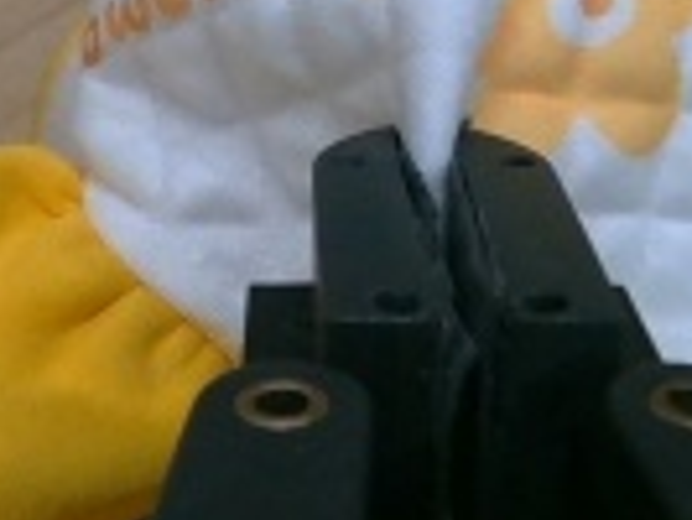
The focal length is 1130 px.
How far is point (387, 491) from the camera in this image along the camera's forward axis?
0.263ft

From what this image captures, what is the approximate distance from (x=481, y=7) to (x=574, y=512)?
45mm

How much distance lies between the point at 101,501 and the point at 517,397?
6.7cm

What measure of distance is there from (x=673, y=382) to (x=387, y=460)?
0.066 feet

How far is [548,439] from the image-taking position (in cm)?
8.0

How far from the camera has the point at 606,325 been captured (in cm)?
7.7

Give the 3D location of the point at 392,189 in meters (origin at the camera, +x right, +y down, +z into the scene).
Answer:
(0.004, -0.006, 0.095)

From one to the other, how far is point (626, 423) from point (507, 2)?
0.157 feet

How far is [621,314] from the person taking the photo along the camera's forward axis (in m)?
0.079

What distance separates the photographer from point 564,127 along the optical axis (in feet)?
0.343

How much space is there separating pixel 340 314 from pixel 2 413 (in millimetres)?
65

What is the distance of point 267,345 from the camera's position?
8.7 cm

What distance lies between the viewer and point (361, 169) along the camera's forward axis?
9.8 centimetres

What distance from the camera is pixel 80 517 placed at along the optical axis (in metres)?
0.130

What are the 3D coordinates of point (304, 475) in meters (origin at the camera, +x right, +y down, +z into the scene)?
(-0.002, 0.012, 0.065)

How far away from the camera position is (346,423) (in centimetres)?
6.9

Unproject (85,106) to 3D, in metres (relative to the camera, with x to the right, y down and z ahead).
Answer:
(-0.033, -0.019, 0.140)
